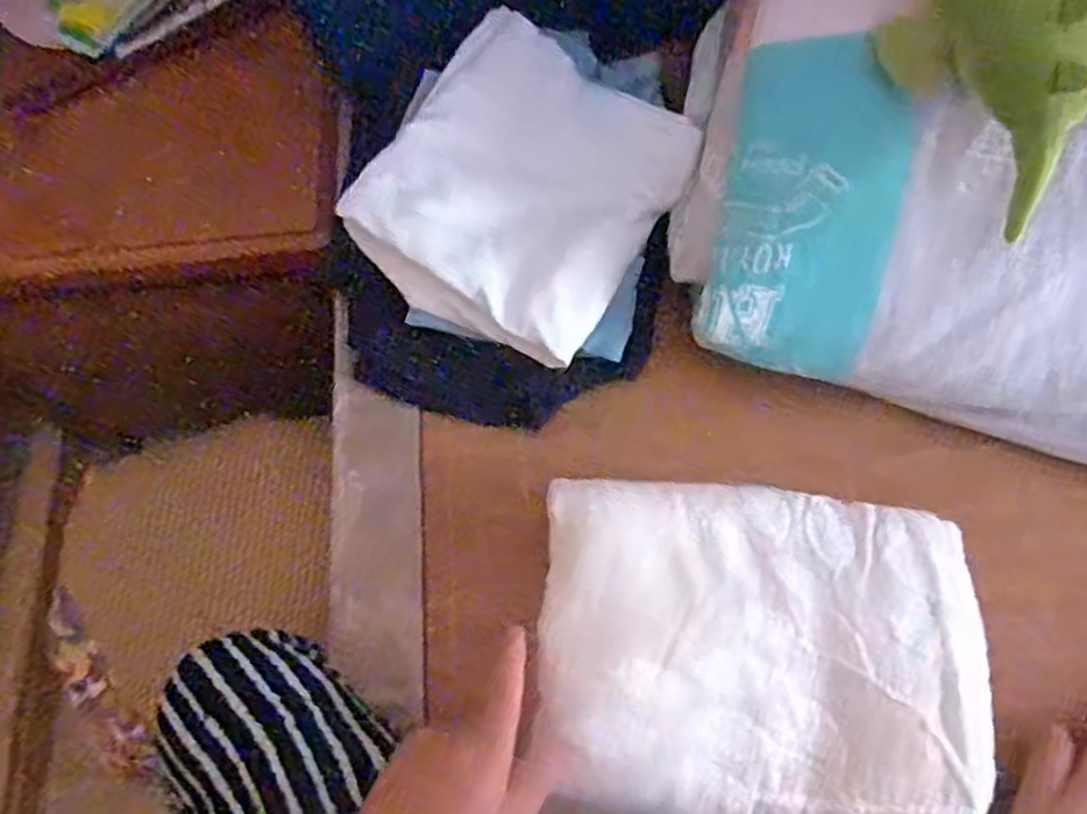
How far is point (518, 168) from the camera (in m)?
0.577
